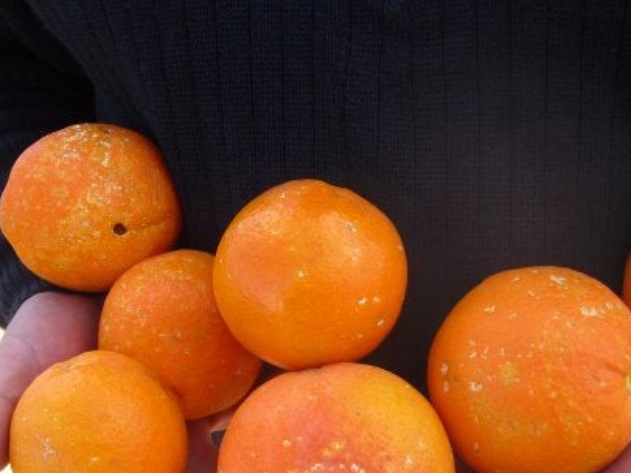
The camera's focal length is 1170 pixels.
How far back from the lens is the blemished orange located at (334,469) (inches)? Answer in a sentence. It's 17.1 inches away.
